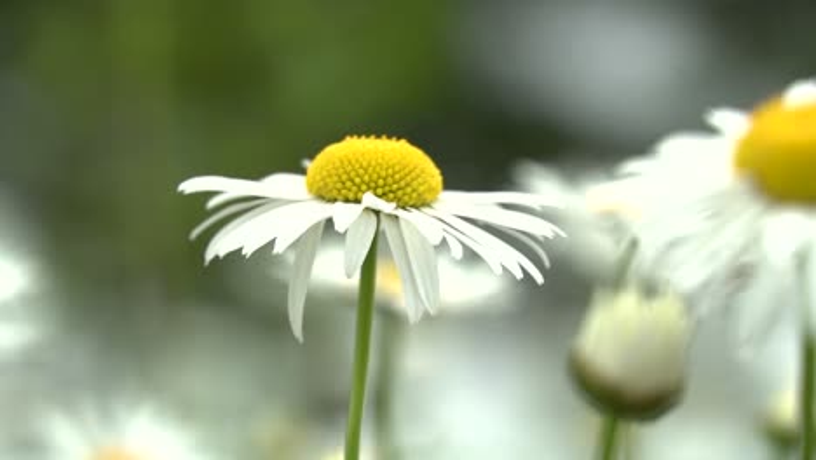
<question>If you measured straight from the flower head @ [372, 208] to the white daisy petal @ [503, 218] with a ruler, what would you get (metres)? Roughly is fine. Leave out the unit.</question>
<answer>0.02</answer>
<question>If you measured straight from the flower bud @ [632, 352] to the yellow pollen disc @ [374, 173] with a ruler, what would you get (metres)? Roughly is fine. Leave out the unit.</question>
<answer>0.05</answer>
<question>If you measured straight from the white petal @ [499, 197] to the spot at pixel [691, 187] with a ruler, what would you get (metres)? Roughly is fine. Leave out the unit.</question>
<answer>0.04</answer>
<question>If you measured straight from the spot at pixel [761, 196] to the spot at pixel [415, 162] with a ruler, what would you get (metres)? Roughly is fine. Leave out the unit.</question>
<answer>0.05</answer>
